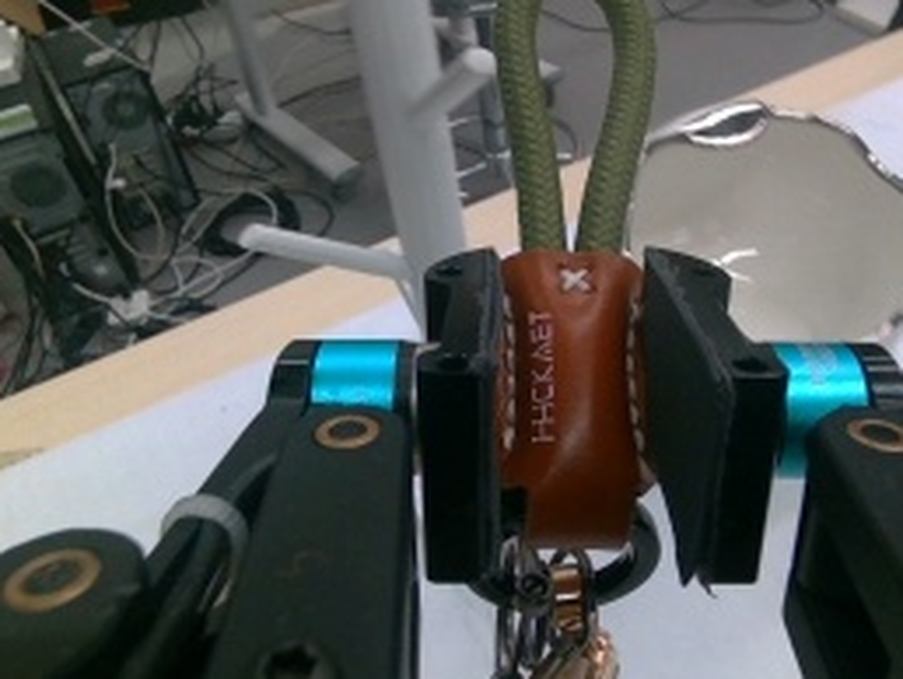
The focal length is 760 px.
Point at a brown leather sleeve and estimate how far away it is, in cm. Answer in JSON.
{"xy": [568, 404], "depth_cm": 10.0}
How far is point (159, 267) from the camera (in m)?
1.423
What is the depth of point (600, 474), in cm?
9.8
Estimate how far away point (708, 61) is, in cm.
199.5
